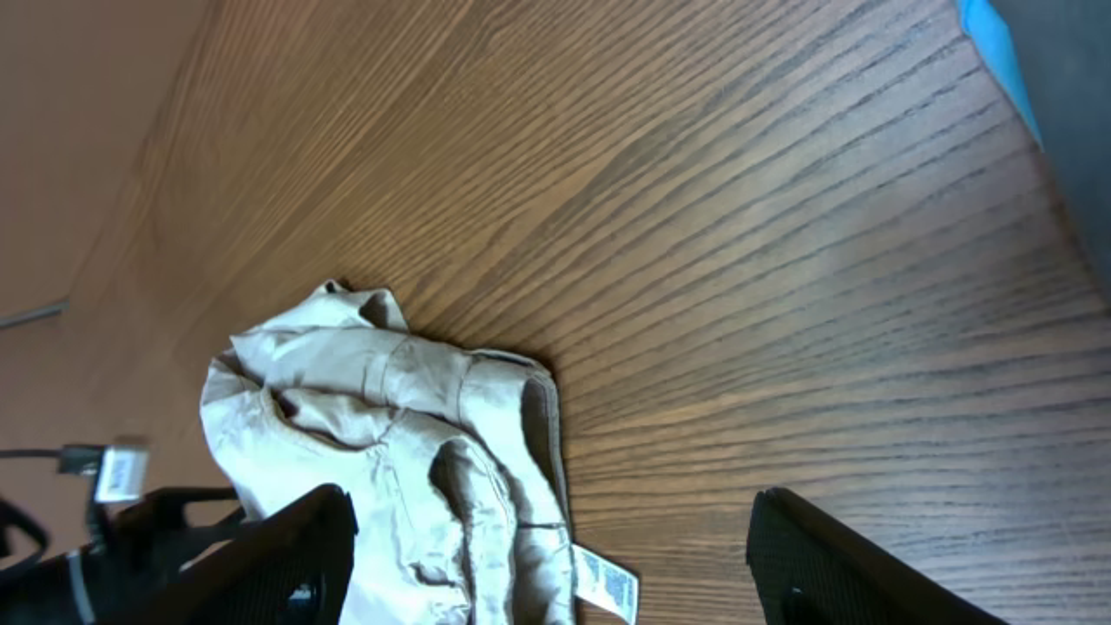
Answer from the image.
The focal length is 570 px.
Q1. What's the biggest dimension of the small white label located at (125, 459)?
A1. About 3.7 cm.

